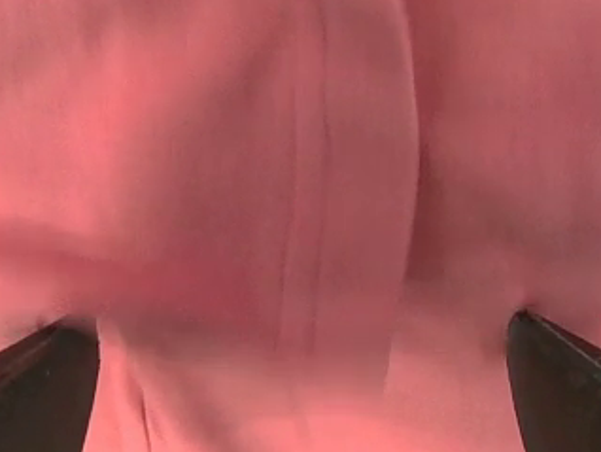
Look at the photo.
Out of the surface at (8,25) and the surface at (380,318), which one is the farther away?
surface at (380,318)
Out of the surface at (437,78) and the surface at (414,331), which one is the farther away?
surface at (414,331)
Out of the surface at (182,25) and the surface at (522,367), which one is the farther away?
surface at (522,367)
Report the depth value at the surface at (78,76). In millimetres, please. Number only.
124
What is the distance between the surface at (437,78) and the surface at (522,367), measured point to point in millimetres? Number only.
58
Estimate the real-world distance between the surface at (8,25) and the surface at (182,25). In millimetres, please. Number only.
28
